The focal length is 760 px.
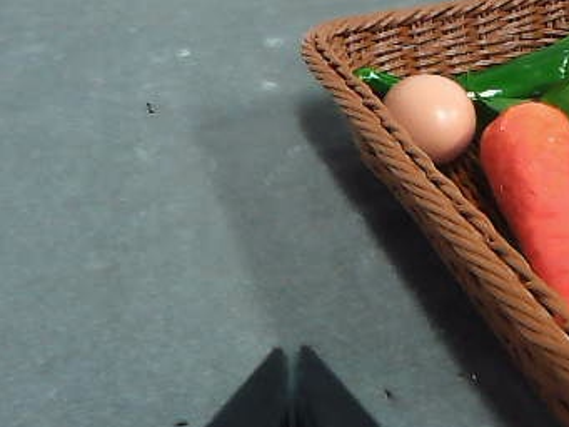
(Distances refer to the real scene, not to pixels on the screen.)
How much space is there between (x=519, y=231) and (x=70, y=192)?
8.82 inches

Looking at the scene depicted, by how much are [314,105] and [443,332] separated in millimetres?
203

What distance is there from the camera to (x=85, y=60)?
53.0 cm

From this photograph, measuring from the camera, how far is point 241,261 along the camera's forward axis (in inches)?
13.35

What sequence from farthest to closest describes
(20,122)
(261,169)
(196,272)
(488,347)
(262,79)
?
(262,79) → (20,122) → (261,169) → (196,272) → (488,347)

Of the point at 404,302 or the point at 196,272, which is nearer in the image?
the point at 404,302

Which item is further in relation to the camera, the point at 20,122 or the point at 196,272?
the point at 20,122

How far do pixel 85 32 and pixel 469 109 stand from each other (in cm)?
33.7

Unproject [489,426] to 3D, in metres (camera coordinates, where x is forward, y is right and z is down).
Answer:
(0.259, 0.069, 0.072)

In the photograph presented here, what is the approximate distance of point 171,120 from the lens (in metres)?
0.451

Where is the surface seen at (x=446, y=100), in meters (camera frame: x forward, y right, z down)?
(0.352, 0.076, -0.053)

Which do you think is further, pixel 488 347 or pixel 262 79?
pixel 262 79

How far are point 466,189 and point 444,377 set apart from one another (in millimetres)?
110

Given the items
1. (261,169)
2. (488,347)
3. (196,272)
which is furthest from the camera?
(261,169)

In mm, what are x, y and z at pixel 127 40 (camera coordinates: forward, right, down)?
(556, -116, -128)

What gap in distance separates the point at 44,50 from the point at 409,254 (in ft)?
1.114

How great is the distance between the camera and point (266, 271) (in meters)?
0.333

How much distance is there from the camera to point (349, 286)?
32.2cm

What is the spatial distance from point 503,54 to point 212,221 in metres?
0.196

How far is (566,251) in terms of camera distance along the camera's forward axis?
0.901ft

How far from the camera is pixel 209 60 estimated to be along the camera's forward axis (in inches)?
20.52

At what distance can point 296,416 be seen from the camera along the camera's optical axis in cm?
10.9

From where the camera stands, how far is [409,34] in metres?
0.411
